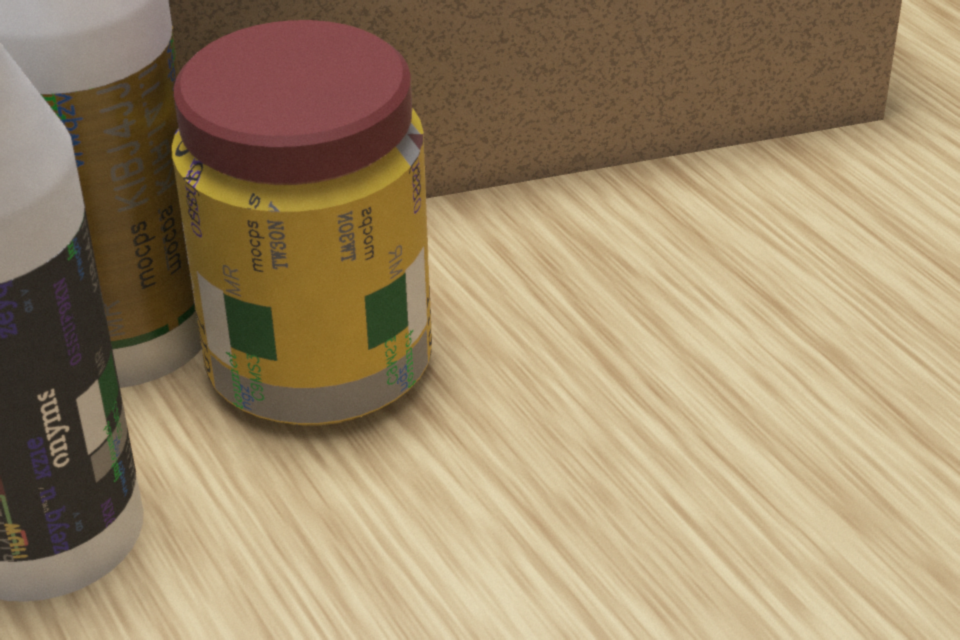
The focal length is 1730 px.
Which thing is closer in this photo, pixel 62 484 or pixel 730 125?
pixel 62 484

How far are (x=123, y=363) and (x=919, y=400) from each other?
0.233 meters

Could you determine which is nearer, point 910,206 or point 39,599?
point 39,599

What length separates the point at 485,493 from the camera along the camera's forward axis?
1.558 ft

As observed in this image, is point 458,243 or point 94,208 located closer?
point 94,208

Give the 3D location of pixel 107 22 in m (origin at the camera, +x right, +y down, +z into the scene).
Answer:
(-0.095, -0.076, 0.441)

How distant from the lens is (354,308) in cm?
46.7

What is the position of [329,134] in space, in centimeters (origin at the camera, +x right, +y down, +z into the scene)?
(-3.8, -4.7, 43.5)

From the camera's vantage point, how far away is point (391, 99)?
446mm

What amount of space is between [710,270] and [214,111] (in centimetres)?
18.3

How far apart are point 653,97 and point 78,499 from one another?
251 mm

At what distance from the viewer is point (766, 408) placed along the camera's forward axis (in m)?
0.500

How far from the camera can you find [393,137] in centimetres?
45.0

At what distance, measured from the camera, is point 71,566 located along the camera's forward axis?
1.455 ft

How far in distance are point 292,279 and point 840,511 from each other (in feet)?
0.526

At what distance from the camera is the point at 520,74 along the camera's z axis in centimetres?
56.4

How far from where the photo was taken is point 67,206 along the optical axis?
0.393 metres

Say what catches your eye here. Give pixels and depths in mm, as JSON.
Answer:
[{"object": "jar", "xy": [304, 220], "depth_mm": 444}]
